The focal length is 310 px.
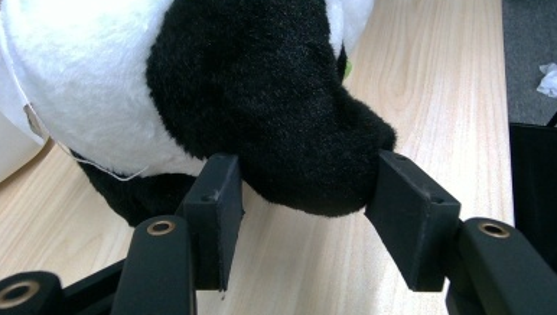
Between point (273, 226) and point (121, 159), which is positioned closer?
point (121, 159)

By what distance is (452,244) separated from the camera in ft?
0.213

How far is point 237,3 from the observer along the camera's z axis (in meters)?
0.103

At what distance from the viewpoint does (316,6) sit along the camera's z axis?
0.107 metres

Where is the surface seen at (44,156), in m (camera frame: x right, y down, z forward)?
(-0.177, -0.001, 0.235)

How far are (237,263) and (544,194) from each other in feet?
0.926

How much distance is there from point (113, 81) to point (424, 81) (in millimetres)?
205

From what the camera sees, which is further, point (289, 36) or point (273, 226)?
point (273, 226)

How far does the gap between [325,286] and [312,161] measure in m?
0.112

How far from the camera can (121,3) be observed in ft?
0.343

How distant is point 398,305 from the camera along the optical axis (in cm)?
16.0

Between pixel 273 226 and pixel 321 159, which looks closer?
pixel 321 159

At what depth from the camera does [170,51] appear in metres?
0.107

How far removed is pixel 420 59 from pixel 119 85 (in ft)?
0.704

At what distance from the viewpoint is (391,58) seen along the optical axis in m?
0.242

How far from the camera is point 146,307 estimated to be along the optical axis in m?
0.048

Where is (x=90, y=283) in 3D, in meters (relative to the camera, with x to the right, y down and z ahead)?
(-0.038, 0.025, 0.062)
